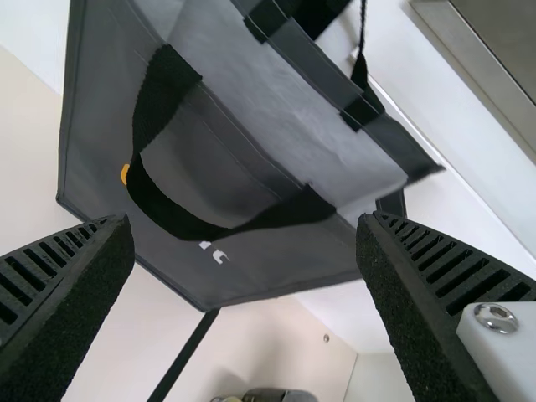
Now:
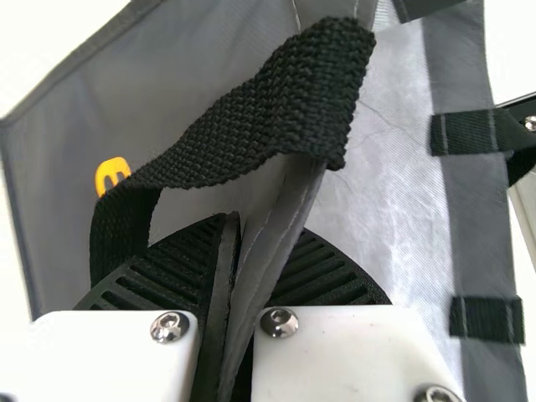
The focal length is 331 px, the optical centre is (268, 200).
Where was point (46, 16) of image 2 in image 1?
out of view
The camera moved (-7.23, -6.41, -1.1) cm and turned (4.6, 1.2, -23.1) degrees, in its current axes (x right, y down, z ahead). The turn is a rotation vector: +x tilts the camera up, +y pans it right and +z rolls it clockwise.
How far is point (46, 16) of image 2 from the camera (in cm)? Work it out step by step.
Same point in image 1: out of view, so can't triangulate
Depth by eye ≈ 47.0 cm
